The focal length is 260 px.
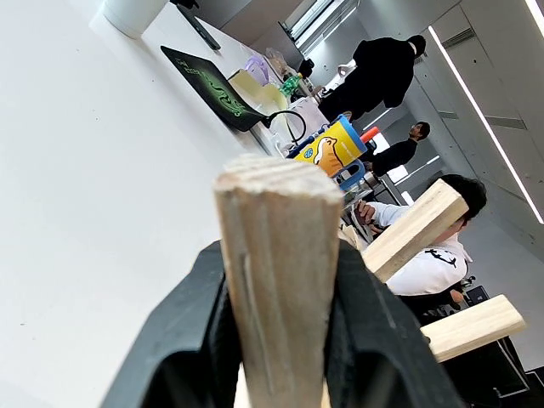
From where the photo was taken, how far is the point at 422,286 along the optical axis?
0.86 m

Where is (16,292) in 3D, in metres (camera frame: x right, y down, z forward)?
(-0.157, 0.042, 0.153)

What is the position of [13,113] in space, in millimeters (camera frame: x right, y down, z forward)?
(-222, -92, 213)

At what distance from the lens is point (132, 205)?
257 millimetres

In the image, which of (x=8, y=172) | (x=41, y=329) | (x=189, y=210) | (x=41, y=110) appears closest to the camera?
(x=41, y=329)

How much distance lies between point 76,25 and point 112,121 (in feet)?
0.61

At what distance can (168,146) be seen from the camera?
1.189 ft

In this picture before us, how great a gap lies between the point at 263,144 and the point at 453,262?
2.504 feet

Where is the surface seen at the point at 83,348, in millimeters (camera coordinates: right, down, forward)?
(-124, 80, 164)

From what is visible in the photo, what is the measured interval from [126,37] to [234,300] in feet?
1.89

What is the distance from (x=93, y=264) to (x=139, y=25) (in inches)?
18.59

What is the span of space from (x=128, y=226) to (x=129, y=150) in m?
0.11

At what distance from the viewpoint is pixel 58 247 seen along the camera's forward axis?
0.608ft

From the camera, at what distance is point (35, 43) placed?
0.27 metres

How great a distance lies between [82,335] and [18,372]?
0.04 meters

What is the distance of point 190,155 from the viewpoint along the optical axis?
15.53 inches

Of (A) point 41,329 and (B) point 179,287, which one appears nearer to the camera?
(B) point 179,287

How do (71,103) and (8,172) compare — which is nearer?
(8,172)

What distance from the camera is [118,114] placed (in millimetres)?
319

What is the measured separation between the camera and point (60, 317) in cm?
16.4

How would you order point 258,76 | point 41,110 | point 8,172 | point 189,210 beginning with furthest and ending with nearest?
point 258,76, point 189,210, point 41,110, point 8,172

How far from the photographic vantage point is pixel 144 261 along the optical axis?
9.17 inches
